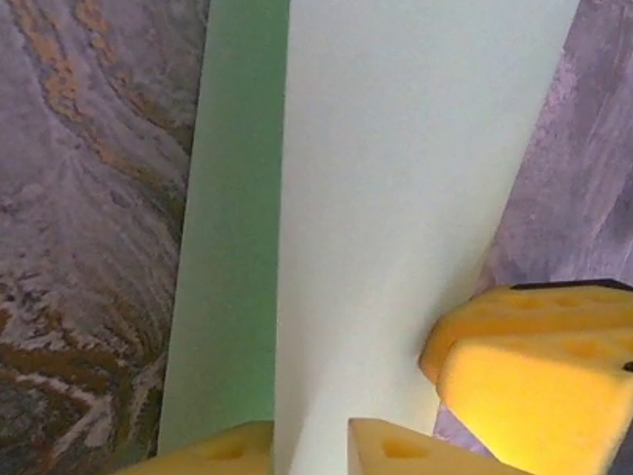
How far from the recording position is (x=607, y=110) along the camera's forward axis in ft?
0.634

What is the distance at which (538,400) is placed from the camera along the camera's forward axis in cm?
12.8

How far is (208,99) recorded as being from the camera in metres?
0.074

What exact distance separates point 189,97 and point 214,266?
2.4 centimetres

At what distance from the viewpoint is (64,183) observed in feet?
0.213

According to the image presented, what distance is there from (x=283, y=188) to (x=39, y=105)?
0.126 ft

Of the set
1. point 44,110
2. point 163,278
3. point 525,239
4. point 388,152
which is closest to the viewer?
point 44,110

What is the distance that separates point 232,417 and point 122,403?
0.85 inches

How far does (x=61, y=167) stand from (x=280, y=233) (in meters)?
0.036

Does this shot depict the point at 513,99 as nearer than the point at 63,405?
No

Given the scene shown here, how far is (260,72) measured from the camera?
0.077 m

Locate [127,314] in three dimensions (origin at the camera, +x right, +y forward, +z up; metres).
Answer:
(-0.024, 0.078, -0.010)

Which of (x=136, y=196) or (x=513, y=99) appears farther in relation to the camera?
(x=513, y=99)

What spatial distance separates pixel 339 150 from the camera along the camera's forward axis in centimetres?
9.7

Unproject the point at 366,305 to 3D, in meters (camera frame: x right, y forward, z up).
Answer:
(0.010, 0.121, -0.013)

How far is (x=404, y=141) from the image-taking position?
4.32 inches

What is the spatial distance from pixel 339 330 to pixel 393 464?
43 millimetres

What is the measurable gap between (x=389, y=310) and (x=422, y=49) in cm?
5.4

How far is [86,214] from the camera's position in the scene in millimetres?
68

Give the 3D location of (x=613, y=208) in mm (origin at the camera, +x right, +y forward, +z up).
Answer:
(118, 245, 12)

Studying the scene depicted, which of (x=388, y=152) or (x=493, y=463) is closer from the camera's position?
(x=493, y=463)

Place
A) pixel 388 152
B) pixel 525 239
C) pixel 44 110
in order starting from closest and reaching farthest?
pixel 44 110
pixel 388 152
pixel 525 239

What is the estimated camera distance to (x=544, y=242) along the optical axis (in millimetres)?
194
